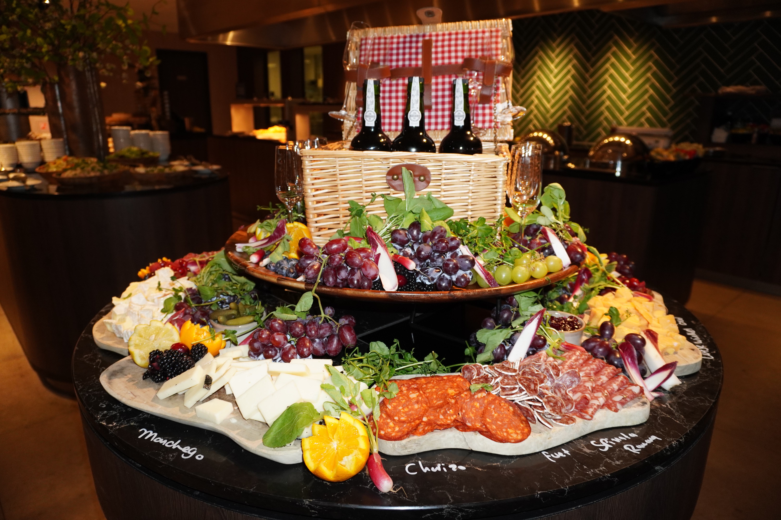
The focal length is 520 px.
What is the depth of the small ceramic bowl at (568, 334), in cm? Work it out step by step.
Endpoints: (547, 312), (585, 322)
True span ~ 5.8 cm
Span in pixels = sqrt((585 - 547)**2 + (322 - 312)**2) = 39 px
Distance from the camera = focal length * true span / span in pixels = 520 * 5.8 / 39 = 77.3 cm
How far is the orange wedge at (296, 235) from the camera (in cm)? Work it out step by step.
Endpoints: (297, 221), (297, 259)
True span ~ 6.3 cm
Span in pixels = 259 - 221 = 38 px
Distance from the camera = focal length * true span / span in pixels = 520 * 6.3 / 38 = 86.2 cm
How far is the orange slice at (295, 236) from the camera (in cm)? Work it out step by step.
Endpoints: (297, 221), (297, 258)
True span ~ 6.3 cm
Span in pixels = 258 - 221 = 37 px
Distance from the camera = focal length * true span / span in pixels = 520 * 6.3 / 37 = 88.5 cm
